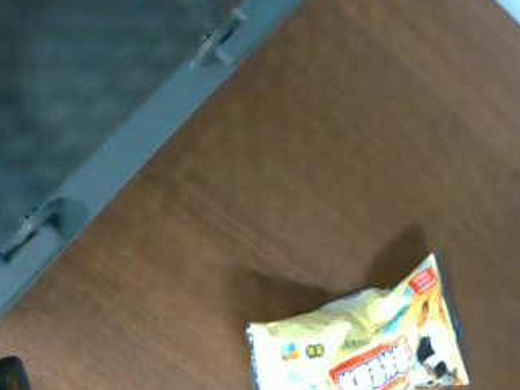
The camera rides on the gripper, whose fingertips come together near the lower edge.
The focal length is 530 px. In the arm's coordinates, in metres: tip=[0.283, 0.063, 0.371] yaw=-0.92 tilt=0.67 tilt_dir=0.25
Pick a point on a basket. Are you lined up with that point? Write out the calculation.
Basket: pixel (8, 39)
Where the gripper would land, going straight down: (160, 301)
Offset right in the picture ~ -0.132 m
Offset up in the picture ~ 0.211 m
Picture right, in the arm's axes = (cos(yaw), sin(yaw)) = (cos(-0.92), sin(-0.92)) = (0.606, -0.796)
Picture up, in the arm's axes = (-sin(yaw), cos(yaw)) = (0.796, 0.606)
Move = offset right * picture right + offset up * picture up = -0.132 * (0.606, -0.796) + 0.211 * (0.796, 0.606) = (0.088, 0.233) m
Target = tip + move = (0.283, 0.063) + (0.088, 0.233) = (0.371, 0.296) m
Length of the move = sqrt(0.088**2 + 0.233**2) = 0.249 m
Lined up (within 0.02 m)? 0.249 >= 0.02, so no
